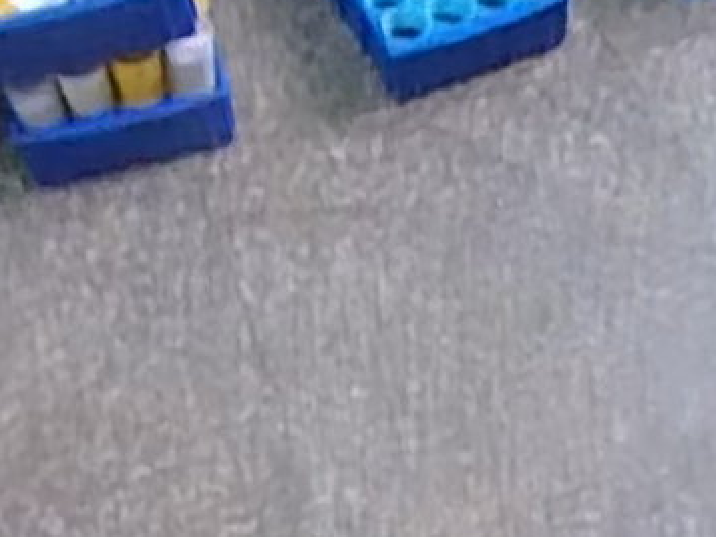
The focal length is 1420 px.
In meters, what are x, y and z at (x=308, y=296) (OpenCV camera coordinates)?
(-0.056, 0.032, 1.646)

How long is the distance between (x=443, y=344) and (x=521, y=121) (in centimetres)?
34.7

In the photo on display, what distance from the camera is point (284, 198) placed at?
5.790ft

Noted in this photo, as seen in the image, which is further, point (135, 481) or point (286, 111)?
point (286, 111)

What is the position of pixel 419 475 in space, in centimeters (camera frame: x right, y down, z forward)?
(6.7, 22.4, 153.7)

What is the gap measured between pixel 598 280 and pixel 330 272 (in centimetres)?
31.8

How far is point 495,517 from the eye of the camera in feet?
4.933

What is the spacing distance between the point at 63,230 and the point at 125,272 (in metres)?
0.100

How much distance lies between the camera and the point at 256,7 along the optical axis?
6.630ft

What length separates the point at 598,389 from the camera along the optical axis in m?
1.591

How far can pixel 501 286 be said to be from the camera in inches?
65.87

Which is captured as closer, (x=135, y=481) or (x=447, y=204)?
(x=135, y=481)

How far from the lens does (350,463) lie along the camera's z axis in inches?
61.16

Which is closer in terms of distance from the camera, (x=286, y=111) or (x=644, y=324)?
(x=644, y=324)

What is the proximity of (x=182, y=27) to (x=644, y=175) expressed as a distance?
0.593m

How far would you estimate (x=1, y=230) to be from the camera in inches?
68.76

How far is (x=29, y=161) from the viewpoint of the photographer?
68.30 inches

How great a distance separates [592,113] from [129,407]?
2.245 feet

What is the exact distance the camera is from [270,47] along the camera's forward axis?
1990mm

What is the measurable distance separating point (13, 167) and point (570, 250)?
26.75 inches

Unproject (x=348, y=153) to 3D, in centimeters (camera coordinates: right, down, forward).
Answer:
(-1.1, -14.4, 178.7)
